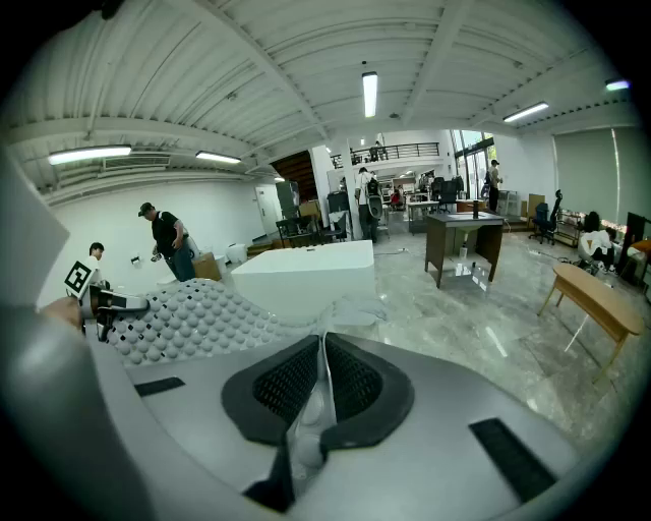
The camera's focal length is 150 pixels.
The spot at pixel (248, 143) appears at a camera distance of 2.91 m.
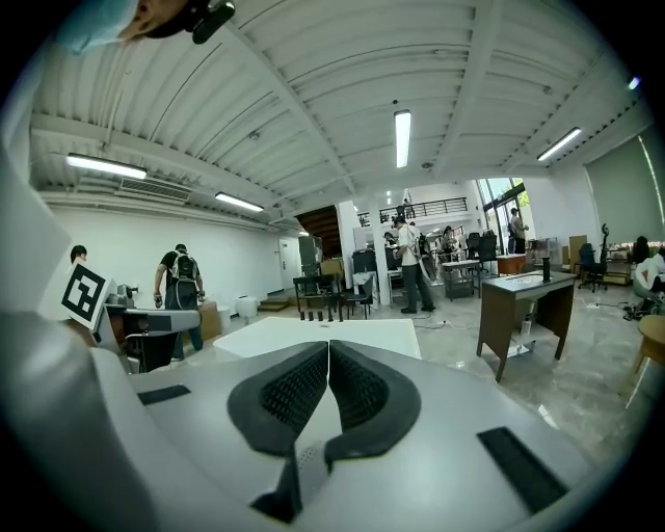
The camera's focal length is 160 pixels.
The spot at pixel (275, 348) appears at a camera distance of 0.94 m.
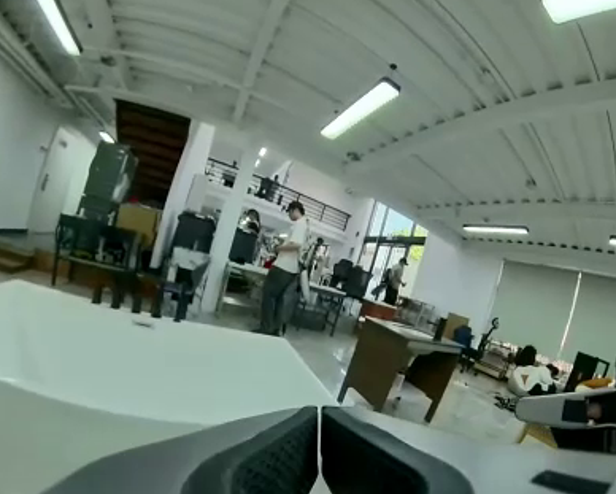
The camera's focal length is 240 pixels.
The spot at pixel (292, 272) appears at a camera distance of 2.77 m.
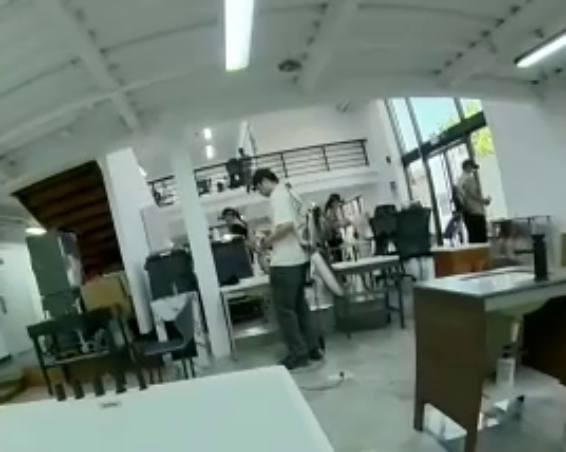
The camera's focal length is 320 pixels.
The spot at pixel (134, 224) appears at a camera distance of 4.11 m.
